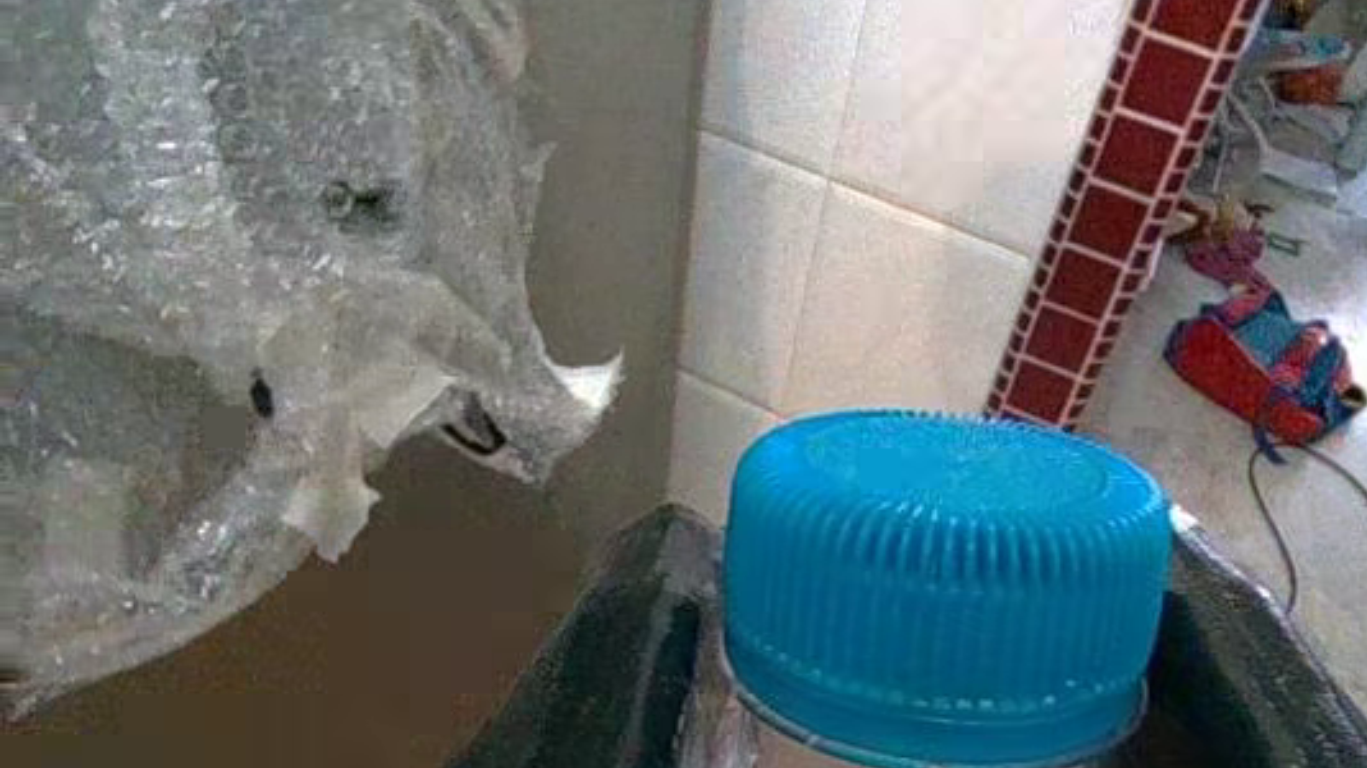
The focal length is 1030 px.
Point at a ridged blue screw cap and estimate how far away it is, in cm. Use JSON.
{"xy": [940, 579], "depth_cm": 6.0}
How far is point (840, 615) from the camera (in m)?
0.063
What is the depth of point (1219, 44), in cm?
61.3
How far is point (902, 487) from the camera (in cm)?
6.4
